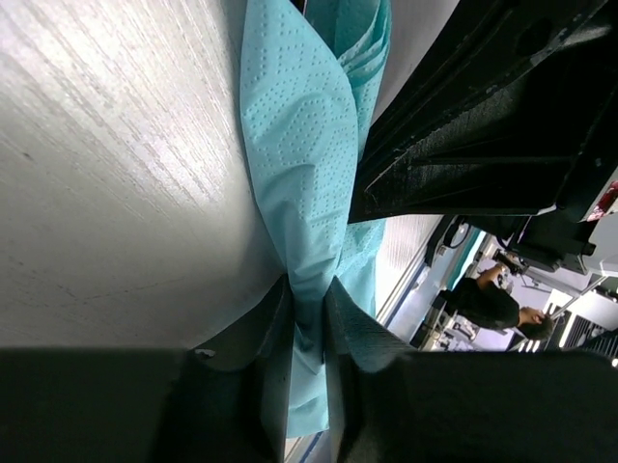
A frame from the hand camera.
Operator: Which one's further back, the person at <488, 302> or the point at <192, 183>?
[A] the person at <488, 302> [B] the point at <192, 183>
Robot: A
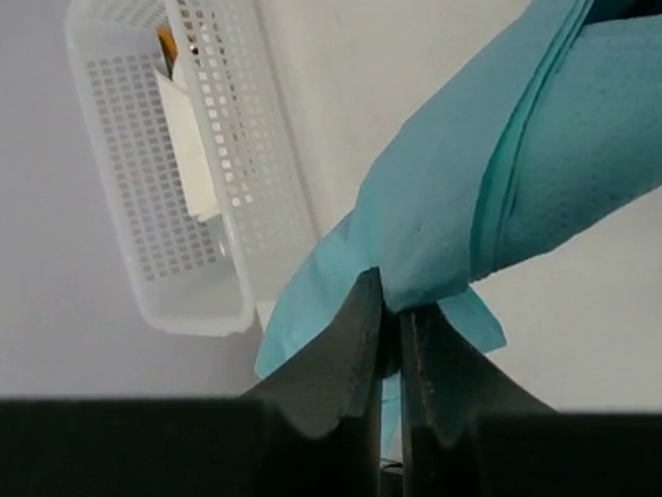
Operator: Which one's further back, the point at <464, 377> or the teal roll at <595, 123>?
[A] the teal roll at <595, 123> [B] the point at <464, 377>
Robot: A
